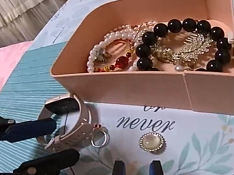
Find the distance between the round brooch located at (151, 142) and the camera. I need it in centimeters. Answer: roughly 16.1 cm
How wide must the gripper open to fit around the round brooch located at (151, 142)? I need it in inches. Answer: roughly 0.9 in
